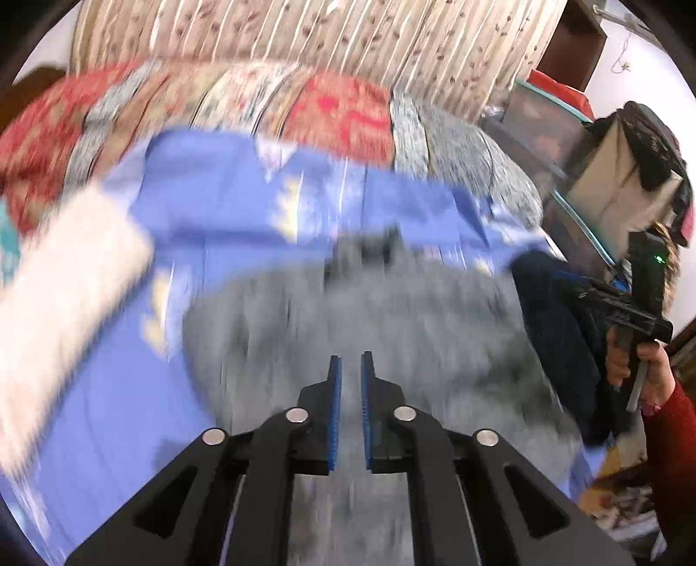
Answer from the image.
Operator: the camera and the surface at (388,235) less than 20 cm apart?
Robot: no
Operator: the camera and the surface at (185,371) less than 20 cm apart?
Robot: no
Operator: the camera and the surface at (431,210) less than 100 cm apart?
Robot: yes
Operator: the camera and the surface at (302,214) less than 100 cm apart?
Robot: yes
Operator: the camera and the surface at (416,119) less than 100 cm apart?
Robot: yes
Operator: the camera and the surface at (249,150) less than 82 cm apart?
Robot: yes
